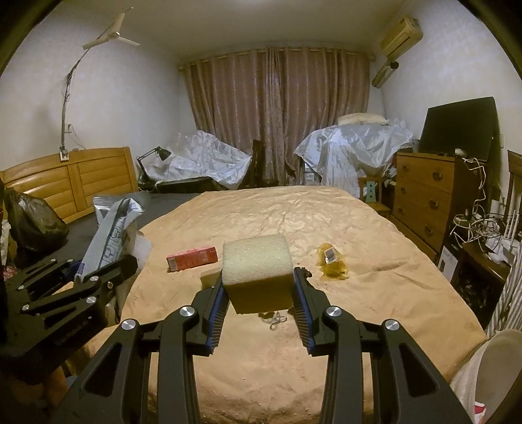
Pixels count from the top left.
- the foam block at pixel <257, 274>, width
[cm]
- around 3.7 centimetres
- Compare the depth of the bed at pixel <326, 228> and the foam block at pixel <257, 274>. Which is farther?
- the bed
